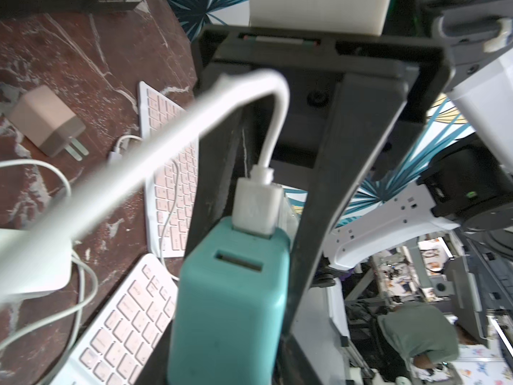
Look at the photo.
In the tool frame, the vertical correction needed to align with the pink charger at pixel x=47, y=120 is 1.8 in up.
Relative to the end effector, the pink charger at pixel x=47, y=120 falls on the left.
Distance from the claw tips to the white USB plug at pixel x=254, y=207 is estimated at 2.0 in.
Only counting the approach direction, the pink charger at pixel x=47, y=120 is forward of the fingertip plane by 5.5 in.
